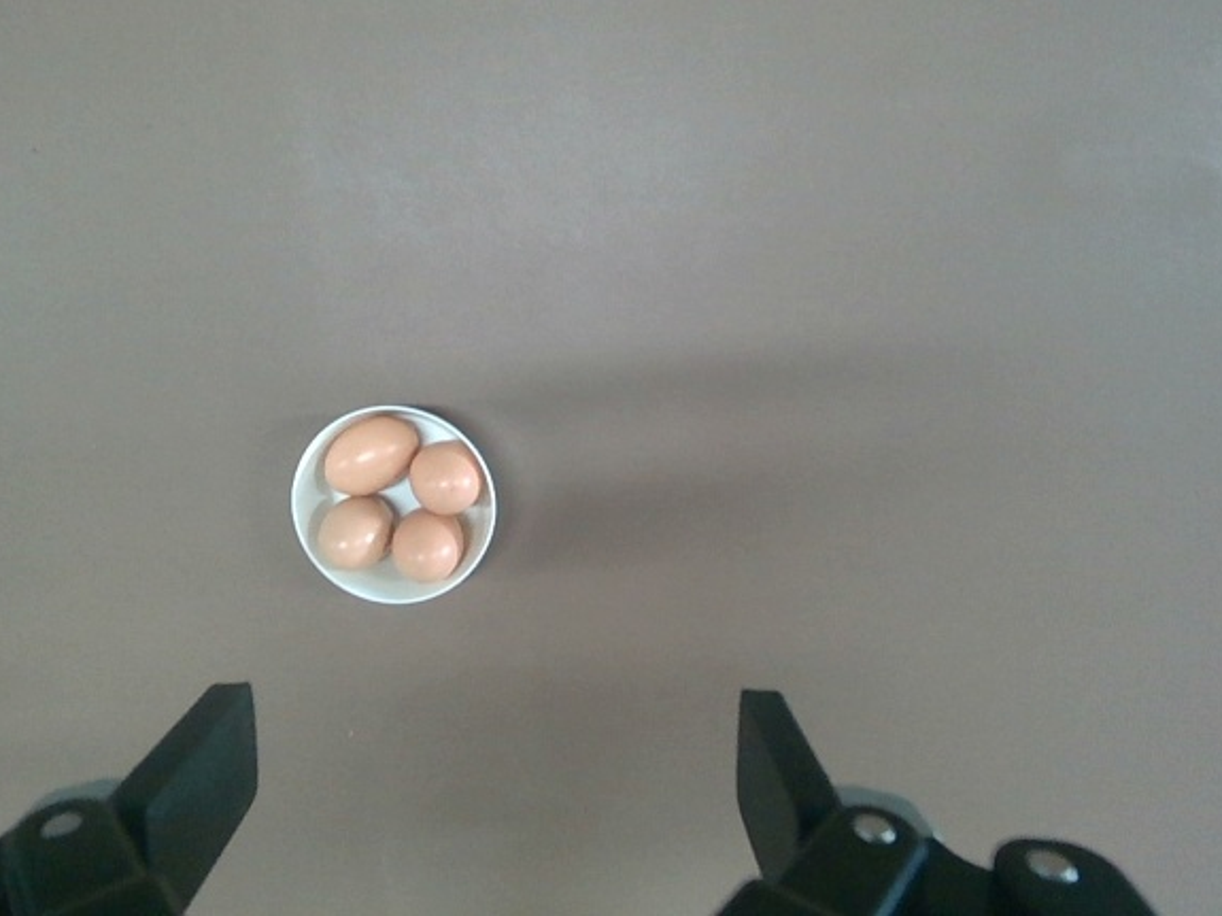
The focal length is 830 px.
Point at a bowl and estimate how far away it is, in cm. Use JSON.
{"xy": [381, 585], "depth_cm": 49.0}
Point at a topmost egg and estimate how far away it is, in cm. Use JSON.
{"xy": [368, 458], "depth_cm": 48.0}
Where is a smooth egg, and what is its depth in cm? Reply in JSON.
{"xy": [430, 543], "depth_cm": 47.9}
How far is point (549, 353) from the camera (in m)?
0.506
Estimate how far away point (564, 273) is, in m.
0.498
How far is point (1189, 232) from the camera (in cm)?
48.9
